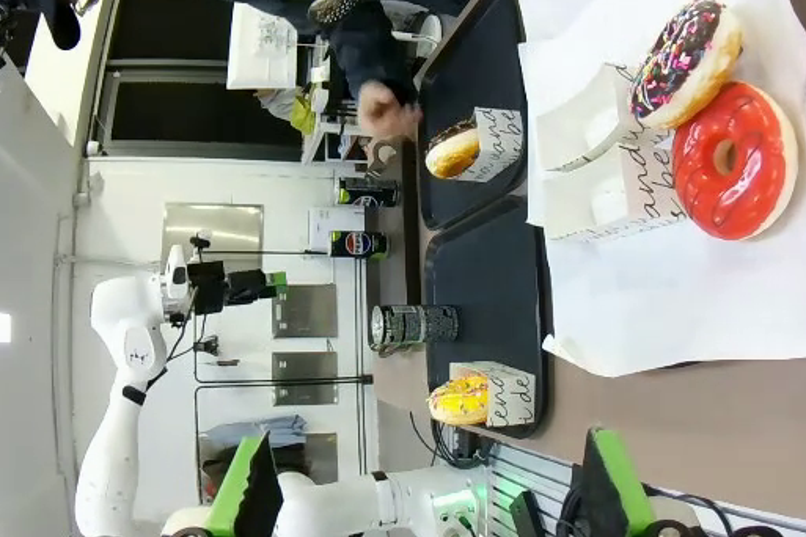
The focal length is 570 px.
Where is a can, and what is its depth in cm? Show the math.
Position in the image: (360, 192)
Edge pixels: (335, 192), (399, 192)
Size in the image = 399 − 335 = 64 px
Real size ≈ 11.9 cm
Distance from the camera = focal length × real size / size in the image = 570 × 11.9 / 64 = 106.0 cm
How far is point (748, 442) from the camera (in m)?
0.316
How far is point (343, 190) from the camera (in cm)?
101.2
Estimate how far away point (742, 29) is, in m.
0.292
